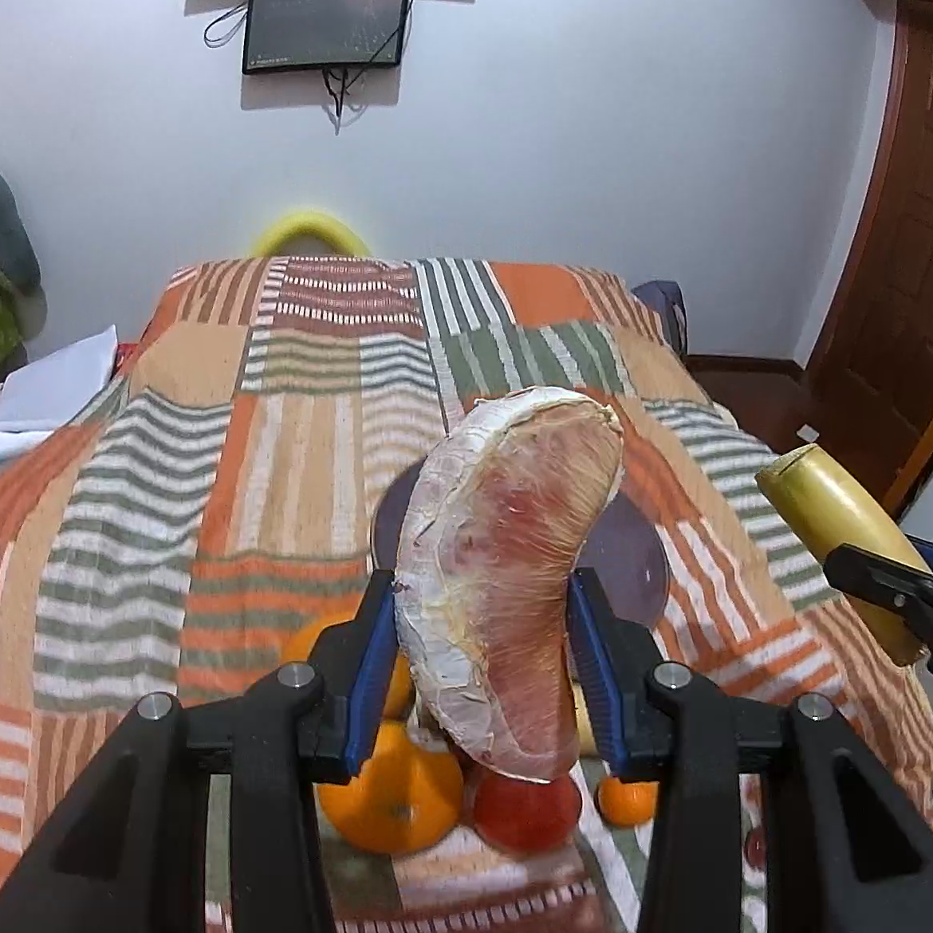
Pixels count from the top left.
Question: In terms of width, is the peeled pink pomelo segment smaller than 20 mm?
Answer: No.

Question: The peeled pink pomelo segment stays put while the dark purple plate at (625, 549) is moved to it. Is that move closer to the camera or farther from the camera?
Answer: Closer.

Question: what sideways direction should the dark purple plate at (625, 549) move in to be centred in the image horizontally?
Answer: Left.

